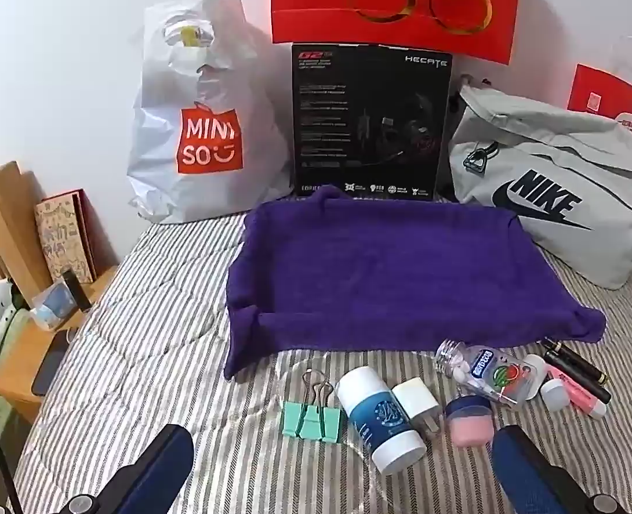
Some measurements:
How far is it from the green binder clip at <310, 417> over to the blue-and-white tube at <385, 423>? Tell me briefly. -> Just about 5.8 cm.
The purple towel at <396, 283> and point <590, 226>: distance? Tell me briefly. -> 26.7 cm
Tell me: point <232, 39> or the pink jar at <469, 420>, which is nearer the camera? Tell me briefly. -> Looks like the pink jar at <469, 420>.
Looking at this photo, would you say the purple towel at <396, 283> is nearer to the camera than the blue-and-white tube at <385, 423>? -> No.
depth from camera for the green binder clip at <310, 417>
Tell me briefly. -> About 23.8 cm from the camera.
